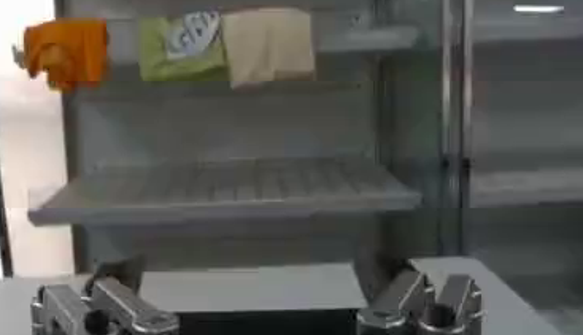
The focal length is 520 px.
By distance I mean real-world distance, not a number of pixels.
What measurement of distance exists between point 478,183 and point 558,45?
0.637 meters

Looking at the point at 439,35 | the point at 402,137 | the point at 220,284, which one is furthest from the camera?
the point at 402,137

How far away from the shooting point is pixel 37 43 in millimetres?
1068

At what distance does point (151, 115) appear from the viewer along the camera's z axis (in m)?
1.486

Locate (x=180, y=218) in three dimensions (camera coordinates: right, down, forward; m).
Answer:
(-0.253, 0.114, 1.154)

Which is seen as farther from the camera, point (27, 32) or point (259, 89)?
point (259, 89)

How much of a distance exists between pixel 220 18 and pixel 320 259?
0.798 meters

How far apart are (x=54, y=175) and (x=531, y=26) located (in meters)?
1.484

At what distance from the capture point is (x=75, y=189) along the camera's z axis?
1.306 metres

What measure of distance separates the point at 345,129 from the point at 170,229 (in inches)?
23.53

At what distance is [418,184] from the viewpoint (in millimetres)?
1245

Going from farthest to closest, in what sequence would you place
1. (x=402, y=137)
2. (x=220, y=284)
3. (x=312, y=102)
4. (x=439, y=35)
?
1. (x=312, y=102)
2. (x=402, y=137)
3. (x=439, y=35)
4. (x=220, y=284)

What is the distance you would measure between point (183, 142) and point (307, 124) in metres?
0.369

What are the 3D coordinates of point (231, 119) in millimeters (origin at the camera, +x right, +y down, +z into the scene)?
(-181, -141, 1514)

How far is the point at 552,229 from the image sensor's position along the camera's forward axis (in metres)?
1.657

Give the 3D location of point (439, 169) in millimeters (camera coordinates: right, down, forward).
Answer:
(304, 2, 1121)

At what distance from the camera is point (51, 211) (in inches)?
45.09

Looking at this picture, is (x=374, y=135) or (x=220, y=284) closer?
(x=220, y=284)

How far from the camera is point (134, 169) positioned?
4.865 feet

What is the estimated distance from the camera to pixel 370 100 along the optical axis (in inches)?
61.00

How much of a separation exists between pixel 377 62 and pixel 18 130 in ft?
3.979

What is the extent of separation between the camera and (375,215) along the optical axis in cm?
157.5
